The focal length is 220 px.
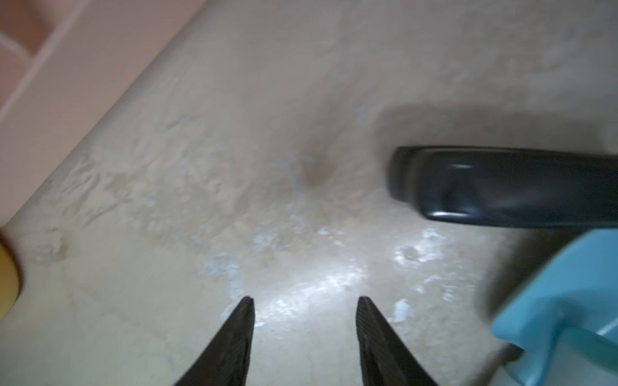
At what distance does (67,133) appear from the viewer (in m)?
0.134

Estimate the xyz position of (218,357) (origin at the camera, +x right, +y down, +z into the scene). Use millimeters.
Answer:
(-25, 45, 63)

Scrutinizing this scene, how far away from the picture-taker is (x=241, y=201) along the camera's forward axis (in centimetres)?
14.5

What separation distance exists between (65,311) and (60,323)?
0.60 inches

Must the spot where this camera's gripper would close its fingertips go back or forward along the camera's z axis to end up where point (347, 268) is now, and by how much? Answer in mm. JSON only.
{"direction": "forward", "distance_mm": 47}

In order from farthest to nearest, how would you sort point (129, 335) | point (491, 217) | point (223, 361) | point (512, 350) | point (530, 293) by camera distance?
point (129, 335)
point (512, 350)
point (530, 293)
point (491, 217)
point (223, 361)

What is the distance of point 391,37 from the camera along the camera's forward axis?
0.373 ft

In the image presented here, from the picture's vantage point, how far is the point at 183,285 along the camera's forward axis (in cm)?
16.5

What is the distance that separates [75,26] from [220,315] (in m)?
0.172

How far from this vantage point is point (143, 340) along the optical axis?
0.599ft

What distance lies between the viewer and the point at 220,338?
70 mm

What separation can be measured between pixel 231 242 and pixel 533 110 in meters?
0.188

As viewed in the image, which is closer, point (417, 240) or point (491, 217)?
point (491, 217)

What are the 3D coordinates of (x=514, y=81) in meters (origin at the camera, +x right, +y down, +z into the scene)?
(0.106, -0.052, 0.109)

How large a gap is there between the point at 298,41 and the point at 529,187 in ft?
0.408

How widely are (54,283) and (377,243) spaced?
0.268 meters

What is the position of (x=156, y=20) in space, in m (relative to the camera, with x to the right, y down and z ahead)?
(-0.075, -0.081, 0.110)

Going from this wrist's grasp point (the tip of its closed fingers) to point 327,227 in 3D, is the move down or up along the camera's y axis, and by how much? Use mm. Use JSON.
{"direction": "up", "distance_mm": 29}

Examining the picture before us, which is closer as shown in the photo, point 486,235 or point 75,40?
point 75,40

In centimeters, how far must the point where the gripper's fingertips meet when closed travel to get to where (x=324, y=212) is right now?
5.8

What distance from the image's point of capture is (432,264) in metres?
0.134

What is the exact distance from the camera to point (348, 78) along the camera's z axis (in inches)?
4.75

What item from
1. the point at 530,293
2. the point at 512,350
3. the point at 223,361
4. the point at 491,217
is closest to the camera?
the point at 223,361

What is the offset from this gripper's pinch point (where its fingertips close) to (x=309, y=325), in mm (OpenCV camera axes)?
(2, 39, 60)

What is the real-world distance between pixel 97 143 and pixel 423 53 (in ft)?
0.705

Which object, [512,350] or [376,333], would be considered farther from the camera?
[512,350]

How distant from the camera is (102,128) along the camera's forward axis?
0.149m
